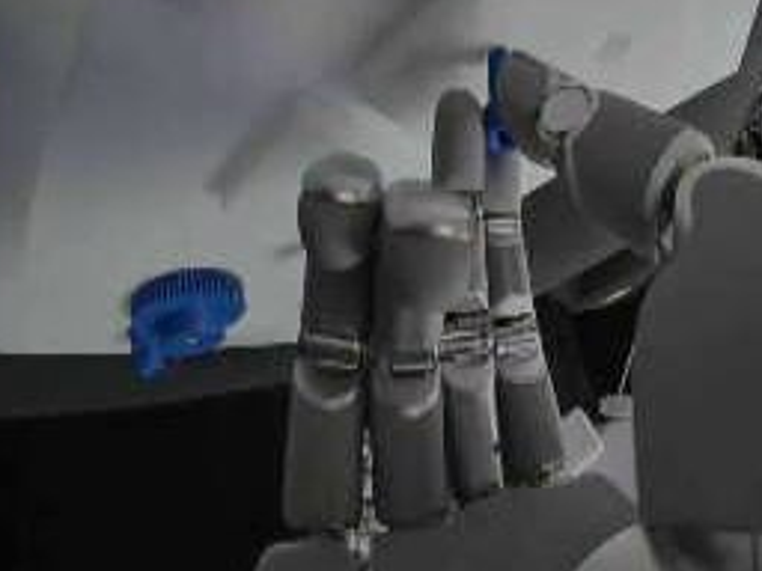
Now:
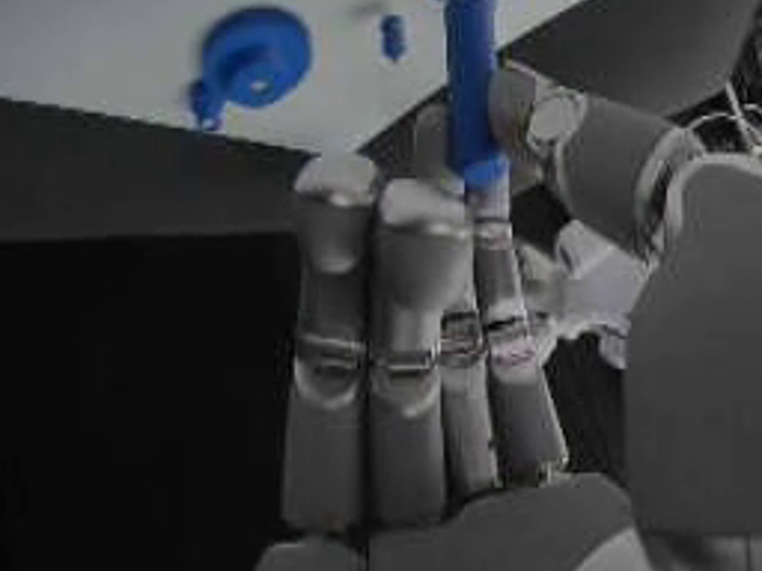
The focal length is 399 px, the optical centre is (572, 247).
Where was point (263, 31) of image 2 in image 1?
[185, 289]
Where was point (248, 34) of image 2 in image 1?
[170, 293]
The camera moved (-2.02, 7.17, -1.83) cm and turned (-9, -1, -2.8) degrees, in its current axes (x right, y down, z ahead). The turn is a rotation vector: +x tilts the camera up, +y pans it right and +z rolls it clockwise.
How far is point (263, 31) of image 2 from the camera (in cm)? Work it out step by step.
Match in image 1: (185, 289)
Lens distortion: too large to triangulate
Depth by eye ≈ 15.0 cm
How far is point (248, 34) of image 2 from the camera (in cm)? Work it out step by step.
Match in image 1: (170, 293)
Lens distortion: too large to triangulate
Depth by eye ≈ 14.5 cm
